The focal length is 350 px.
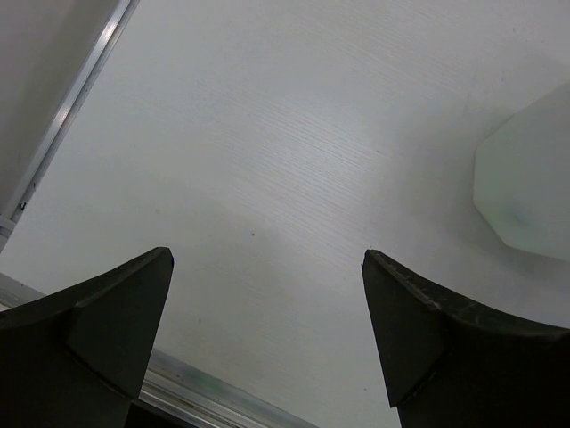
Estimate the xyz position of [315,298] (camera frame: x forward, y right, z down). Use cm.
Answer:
(37.2, 4.0, 8.6)

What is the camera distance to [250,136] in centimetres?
37.4

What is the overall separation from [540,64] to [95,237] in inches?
20.80

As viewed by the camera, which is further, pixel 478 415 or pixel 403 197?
pixel 403 197

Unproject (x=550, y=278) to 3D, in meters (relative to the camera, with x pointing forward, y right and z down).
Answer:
(0.388, 0.306, 0.069)

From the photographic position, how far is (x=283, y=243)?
1.220 feet

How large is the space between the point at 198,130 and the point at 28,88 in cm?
19.2

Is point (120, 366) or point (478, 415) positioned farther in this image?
point (120, 366)

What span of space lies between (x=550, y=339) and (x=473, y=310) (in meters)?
0.037

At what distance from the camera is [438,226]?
1.255 ft

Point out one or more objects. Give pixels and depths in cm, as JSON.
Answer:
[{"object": "bin", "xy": [527, 183], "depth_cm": 30.4}, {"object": "metal rail", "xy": [205, 392], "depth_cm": 36.8}]

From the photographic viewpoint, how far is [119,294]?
0.339ft

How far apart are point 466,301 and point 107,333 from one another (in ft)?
0.314

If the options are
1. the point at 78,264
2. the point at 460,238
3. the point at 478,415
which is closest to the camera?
the point at 478,415

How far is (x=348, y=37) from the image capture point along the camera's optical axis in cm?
38.4

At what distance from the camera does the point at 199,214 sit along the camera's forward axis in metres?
0.368

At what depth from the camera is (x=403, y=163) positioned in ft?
1.256

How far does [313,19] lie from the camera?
383 mm
